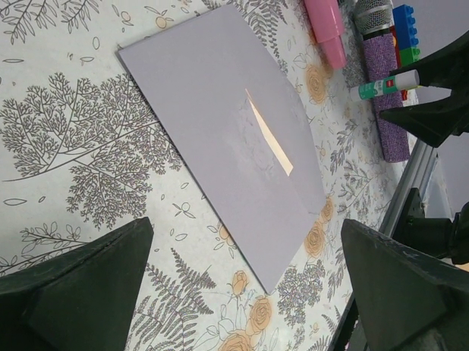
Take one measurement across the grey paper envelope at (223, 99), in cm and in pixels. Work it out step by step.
Real span: about 21.5 cm
Edges: (178, 25), (306, 234)
Span in pixels = sqrt((306 - 178)^2 + (234 - 25)^2) = 245 px
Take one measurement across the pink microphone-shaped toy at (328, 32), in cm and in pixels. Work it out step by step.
Real span: about 3.2 cm
Edges: (315, 36), (343, 28)
Span in pixels = sqrt((343 - 315)^2 + (36 - 28)^2) = 29 px
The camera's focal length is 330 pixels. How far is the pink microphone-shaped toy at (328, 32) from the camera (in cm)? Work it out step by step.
Distance = focal length * real span / span in pixels = 330 * 3.2 / 29 = 36.4 cm
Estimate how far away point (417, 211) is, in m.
0.576
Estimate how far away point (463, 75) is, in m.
0.385
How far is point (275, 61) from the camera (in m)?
0.319
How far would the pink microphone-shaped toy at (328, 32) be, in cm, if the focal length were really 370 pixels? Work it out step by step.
Distance = focal length * real span / span in pixels = 370 * 3.2 / 29 = 40.8 cm
